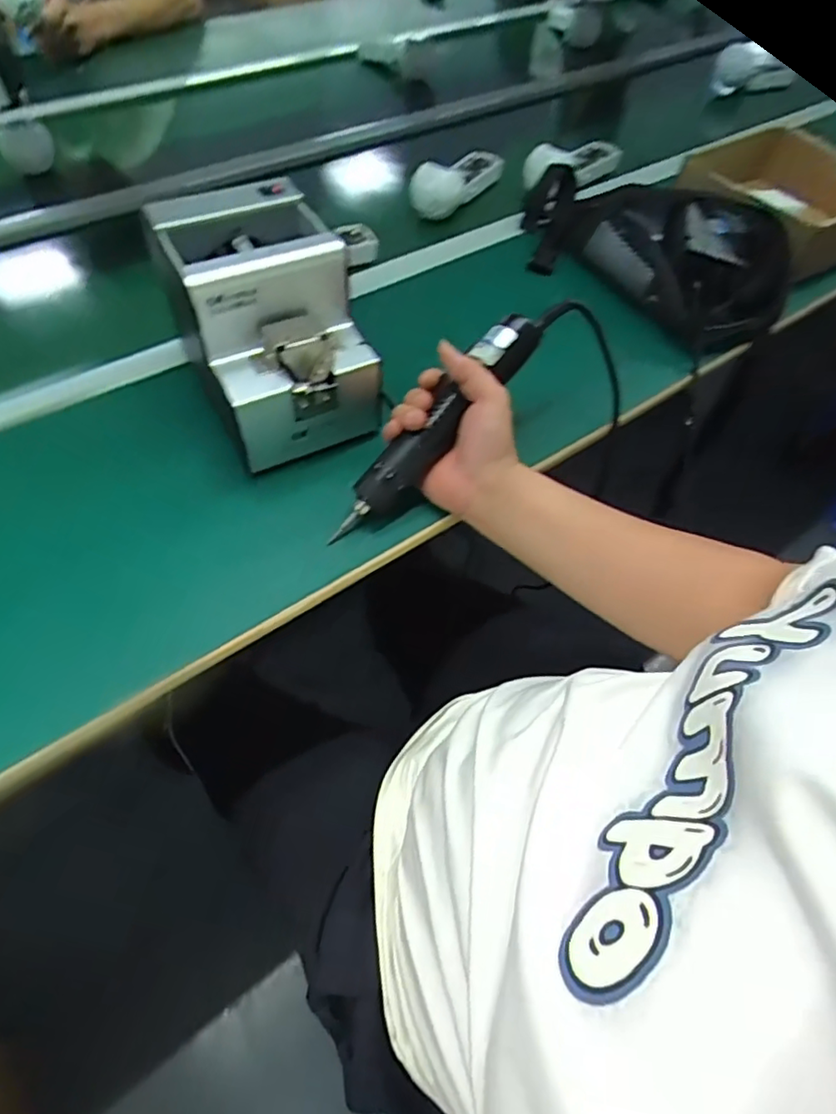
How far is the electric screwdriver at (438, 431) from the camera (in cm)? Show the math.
Edges: (520, 315), (330, 543)
Actual size across the view ≈ 23.6 cm
Size in pixels = √((520 − 330)² + (543 − 315)²) = 297 px
Focal length ≈ 620 px
Depth = focal length × actual size ÷ size in pixels = 620 × 23.6 ÷ 297 = 49.3 cm
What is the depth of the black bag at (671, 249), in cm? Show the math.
Edges: (521, 225), (790, 275)
Actual size across the view ≈ 30.4 cm
Size in pixels = √((790 − 521)² + (275 − 225)²) = 274 px
Depth = focal length × actual size ÷ size in pixels = 620 × 30.4 ÷ 274 = 68.8 cm
